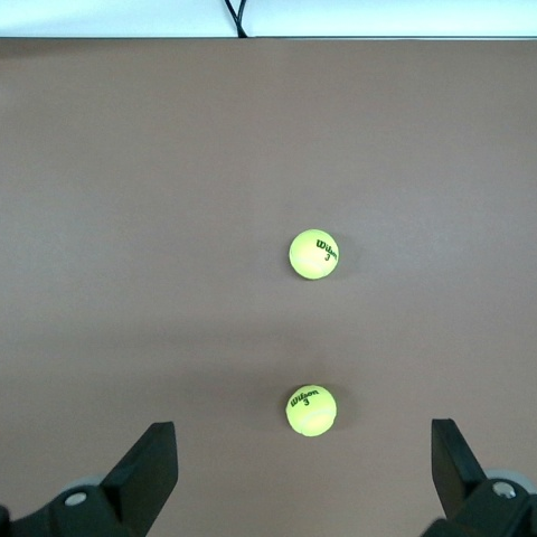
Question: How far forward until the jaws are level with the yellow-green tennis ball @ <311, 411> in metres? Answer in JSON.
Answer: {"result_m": 0.391}

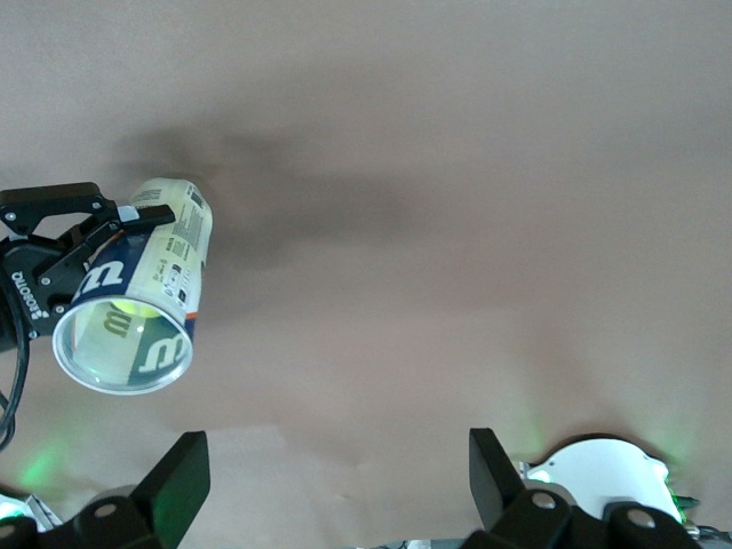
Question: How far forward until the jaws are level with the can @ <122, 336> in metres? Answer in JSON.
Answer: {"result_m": 0.172}

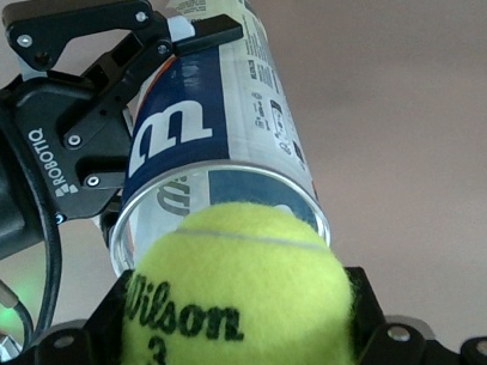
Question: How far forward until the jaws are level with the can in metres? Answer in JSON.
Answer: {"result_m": 0.007}

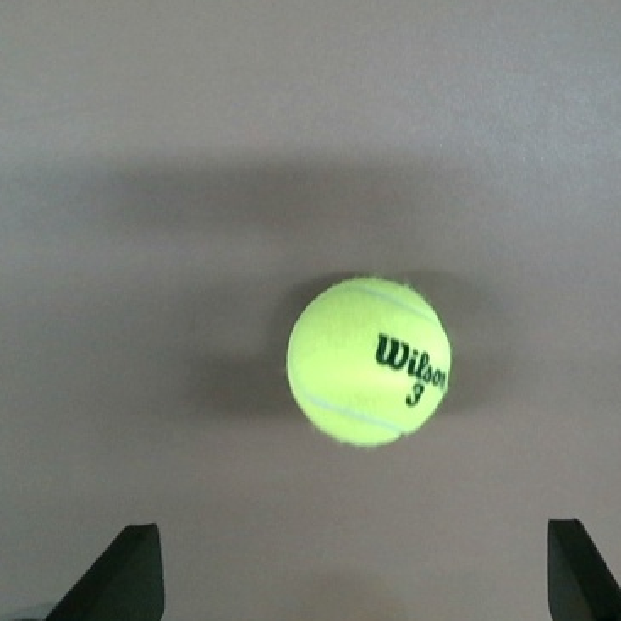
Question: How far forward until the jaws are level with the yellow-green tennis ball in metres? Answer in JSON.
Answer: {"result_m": 0.086}

